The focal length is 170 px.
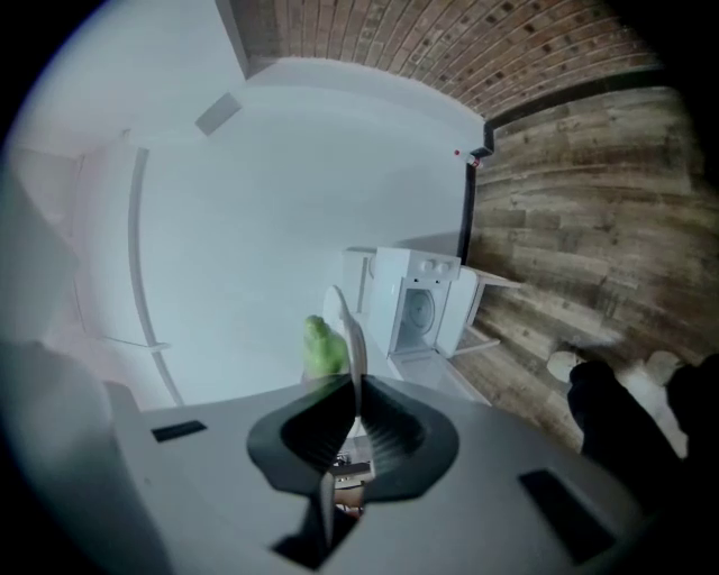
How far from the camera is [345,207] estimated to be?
2.513 feet

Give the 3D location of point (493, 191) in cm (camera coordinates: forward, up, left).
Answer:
(78.9, 57.4, -80.1)

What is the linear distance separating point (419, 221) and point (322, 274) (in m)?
0.597

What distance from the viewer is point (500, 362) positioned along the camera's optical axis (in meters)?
0.742

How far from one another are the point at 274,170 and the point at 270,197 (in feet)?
0.428

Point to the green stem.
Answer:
[325,346]

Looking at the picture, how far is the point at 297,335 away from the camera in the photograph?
2.868 ft

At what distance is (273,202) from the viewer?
680 millimetres

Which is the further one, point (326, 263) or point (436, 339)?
point (326, 263)

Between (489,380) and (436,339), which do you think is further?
(489,380)

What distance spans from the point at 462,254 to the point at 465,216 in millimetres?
252

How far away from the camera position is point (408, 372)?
56.3 cm

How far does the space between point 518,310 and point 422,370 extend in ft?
2.001

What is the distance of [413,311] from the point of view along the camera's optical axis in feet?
2.708

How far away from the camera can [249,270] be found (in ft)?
2.389

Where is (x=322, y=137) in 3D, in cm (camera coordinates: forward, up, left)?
(64.8, 71.3, 18.1)

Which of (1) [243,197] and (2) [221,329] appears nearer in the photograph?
(1) [243,197]

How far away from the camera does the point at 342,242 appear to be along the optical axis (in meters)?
0.807
